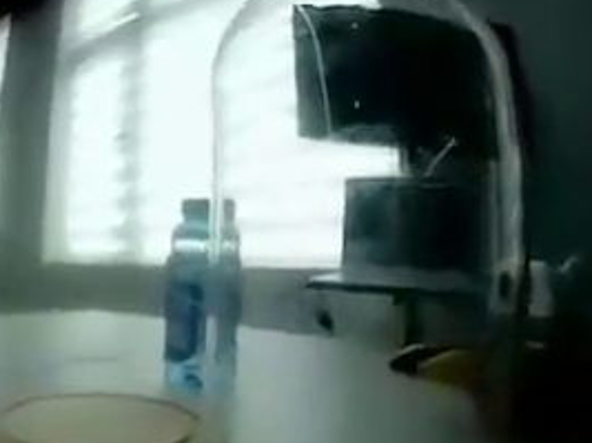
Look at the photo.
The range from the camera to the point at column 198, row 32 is 188.9 cm.
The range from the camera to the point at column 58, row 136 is 227.4 cm.
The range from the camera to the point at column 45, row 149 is 232.2 cm.
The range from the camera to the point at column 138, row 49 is 205.6 cm.
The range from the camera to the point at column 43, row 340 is 71.1 cm.
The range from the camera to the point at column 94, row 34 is 226.9 cm.
